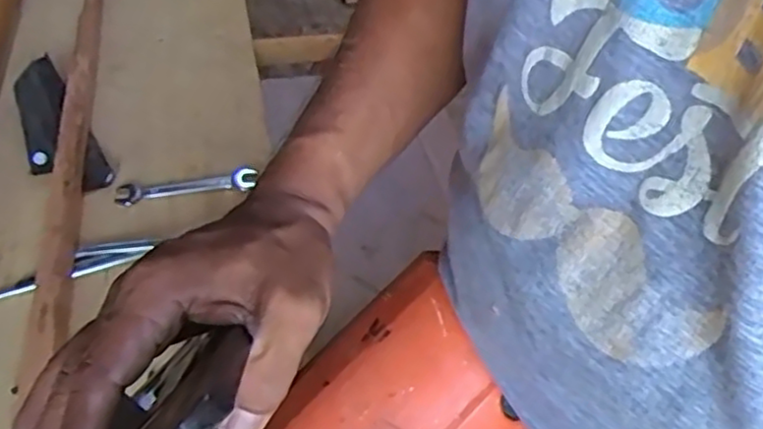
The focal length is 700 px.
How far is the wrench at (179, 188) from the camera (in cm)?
66.8
